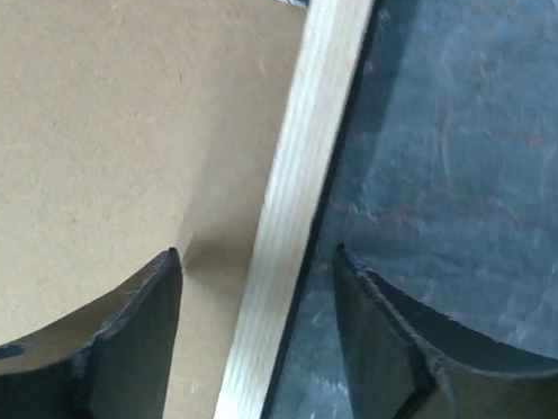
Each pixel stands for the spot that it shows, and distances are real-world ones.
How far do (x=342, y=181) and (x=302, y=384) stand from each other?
72mm

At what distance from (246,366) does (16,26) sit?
0.461 ft

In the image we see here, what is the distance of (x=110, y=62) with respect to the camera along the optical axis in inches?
6.11

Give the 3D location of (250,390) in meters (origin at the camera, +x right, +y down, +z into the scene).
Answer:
(-0.010, 0.062, 0.167)

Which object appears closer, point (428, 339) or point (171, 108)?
point (428, 339)

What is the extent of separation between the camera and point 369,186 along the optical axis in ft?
0.482

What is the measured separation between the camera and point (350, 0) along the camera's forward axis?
0.132 m

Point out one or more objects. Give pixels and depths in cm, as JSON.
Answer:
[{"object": "board", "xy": [12, 103], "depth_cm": 16.9}]

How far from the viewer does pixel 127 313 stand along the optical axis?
0.306 feet

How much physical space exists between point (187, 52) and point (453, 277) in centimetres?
10.6

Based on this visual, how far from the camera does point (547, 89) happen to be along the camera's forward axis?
0.424ft

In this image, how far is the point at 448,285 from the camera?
14.7cm

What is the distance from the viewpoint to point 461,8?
13.1cm

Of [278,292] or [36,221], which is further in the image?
[36,221]

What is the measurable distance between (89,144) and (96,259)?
0.139 feet

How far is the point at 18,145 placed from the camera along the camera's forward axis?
6.78 inches

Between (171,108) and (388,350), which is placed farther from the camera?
(171,108)

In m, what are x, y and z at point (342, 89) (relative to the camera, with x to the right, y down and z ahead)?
(0.018, -0.034, 0.138)
